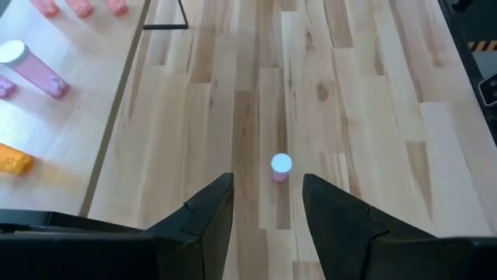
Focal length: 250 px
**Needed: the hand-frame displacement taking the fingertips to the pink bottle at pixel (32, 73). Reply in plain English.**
Move the gripper 0.308 m left, 0.027 m up and 0.252 m forward.

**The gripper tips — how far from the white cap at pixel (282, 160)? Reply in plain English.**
It measures 0.221 m.

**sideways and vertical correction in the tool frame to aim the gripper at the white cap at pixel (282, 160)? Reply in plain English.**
The sideways and vertical offset from the gripper's axis to the white cap at pixel (282, 160) is 0.031 m right and 0.079 m down.

